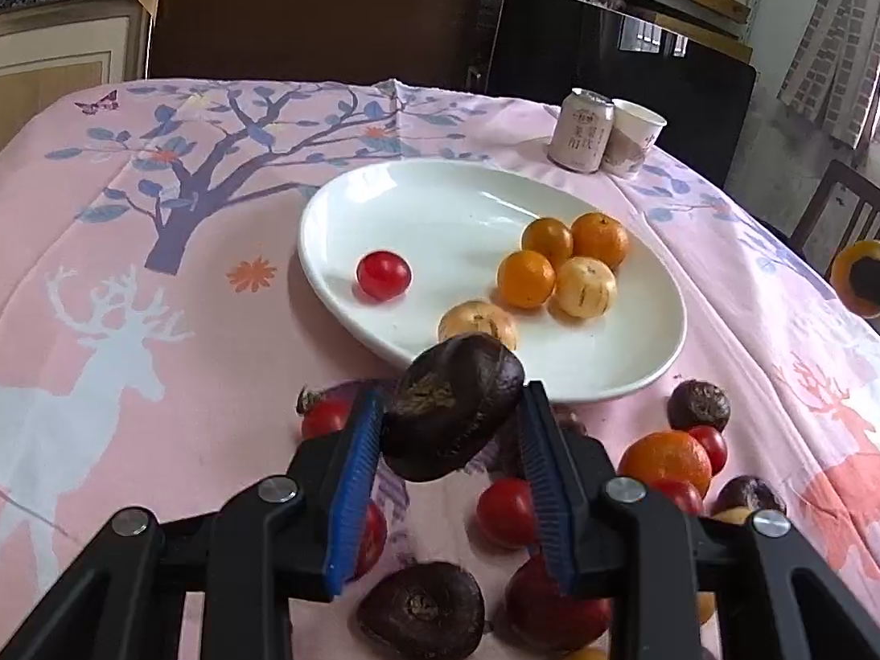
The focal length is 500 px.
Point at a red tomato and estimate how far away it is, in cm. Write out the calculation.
Pixel: (382, 275)
Edge pixels: (355, 277), (411, 277)
Size in pixels = 411 − 355 = 56 px
Physical size ≈ 3.3 cm
Depth = focal length × physical size ÷ size in pixels = 500 × 3.3 ÷ 56 = 29.5 cm
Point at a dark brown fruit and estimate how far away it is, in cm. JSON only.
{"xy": [454, 418], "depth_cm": 11.2}
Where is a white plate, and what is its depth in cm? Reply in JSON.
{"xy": [457, 197], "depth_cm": 40.5}
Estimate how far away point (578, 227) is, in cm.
35.8
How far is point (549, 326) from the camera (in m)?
0.307
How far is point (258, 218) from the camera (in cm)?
34.4
